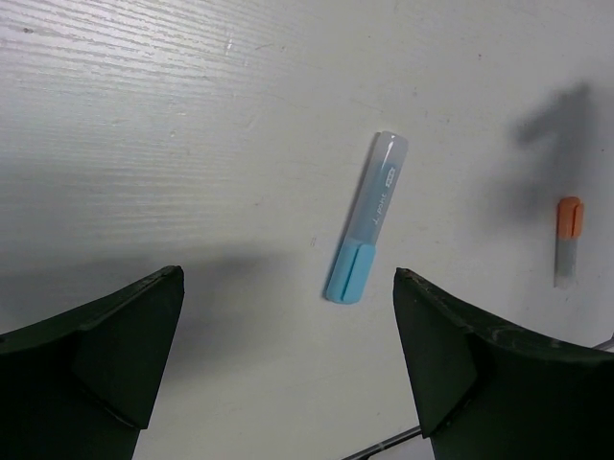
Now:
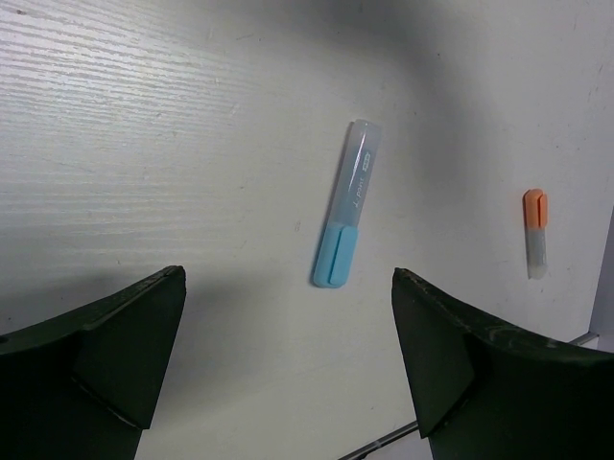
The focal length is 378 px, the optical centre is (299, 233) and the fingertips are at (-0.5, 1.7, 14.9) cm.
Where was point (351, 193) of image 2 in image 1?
[372, 210]
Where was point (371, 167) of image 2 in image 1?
[395, 182]
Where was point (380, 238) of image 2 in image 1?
[399, 251]
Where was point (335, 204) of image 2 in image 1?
[354, 221]
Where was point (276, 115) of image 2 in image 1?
[296, 128]
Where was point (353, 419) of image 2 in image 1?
[359, 423]
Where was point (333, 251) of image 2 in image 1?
[348, 268]
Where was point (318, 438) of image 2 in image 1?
[323, 440]
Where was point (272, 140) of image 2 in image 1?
[291, 155]
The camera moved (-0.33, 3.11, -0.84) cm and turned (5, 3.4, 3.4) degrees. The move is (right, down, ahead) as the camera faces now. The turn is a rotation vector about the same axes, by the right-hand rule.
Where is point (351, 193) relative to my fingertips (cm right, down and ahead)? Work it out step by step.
Same point in image 1: (372, 210)
Lens distortion: small
With the camera's turn undone = (372, 210) rotated by (-5, -3.4, -3.4) degrees = (348, 239)
Parallax in y = 239 − 193 = 46 px
Pixels from centre = 239 − 233 = 6 px
Depth = (focal length × move down − pixels from centre × move ahead) / parallax = (378 × 3.11 − 6 × (-0.84)) / 46 = (1175.58 − (-5.04)) / 46 = 1180.62 / 46 = 25.7 cm
Right of the camera = (x − centre x) × depth / focal length = (351 − 299) × 25.7 / 378 = 3.5 cm
Down from the camera = (y − centre y) × depth / focal length = (193 − 233) × 25.7 / 378 = -2.7 cm
Offset = (right, down, depth) − fingertips = (3.5, -2.7, 25.7) − (-0.5, 1.7, 14.9) = (4.0, -4.4, 10.8) cm
Between the fingers? no
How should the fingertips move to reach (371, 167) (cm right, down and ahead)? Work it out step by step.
Same point in image 1: (395, 182)
Lens distortion: small
With the camera's turn undone = (395, 182) rotated by (-5, -3.4, -3.4) degrees = (369, 211)
Parallax in y = 211 − 167 = 44 px
Pixels from centre = 211 − 233 = -22 px
Depth = (focal length × move down − pixels from centre × move ahead) / parallax = (378 × 3.11 − (-22) × (-0.84)) / 44 = (1175.58 − 18.48) / 44 = 1157.1 / 44 = 26.3 cm
Right of the camera = (x − centre x) × depth / focal length = (371 − 299) × 26.3 / 378 = 5.0 cm
Down from the camera = (y − centre y) × depth / focal length = (167 − 233) × 26.3 / 378 = -4.6 cm
Offset = (right, down, depth) − fingertips = (5.0, -4.6, 26.3) − (-0.5, 1.7, 14.9) = (5.5, -6.3, 11.4) cm
Between the fingers? no
